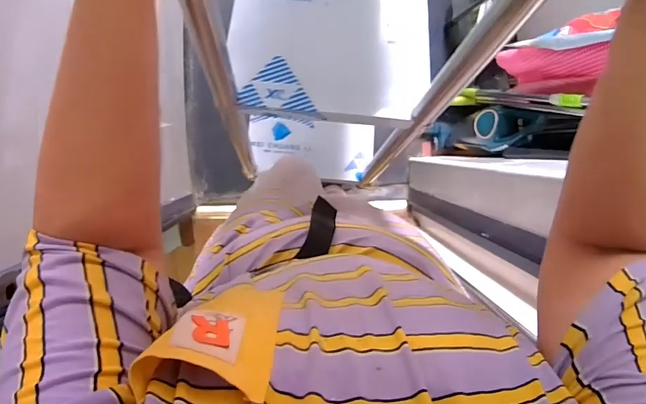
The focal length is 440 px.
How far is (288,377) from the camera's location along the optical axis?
23.7 centimetres

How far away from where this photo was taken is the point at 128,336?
24.5cm

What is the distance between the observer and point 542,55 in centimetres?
85.0

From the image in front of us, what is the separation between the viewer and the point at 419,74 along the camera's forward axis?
667mm

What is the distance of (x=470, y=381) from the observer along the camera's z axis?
0.785 feet

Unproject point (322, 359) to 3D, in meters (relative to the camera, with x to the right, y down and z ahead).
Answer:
(0.000, 0.096, 0.252)

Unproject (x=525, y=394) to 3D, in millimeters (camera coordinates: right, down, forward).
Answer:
(121, 119, 225)

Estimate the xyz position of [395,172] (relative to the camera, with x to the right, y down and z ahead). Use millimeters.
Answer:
(245, -98, 1460)

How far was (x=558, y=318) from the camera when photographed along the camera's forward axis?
279mm

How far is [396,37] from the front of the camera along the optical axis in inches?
26.26

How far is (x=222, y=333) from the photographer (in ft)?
0.80

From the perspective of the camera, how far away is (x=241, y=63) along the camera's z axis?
64.8cm
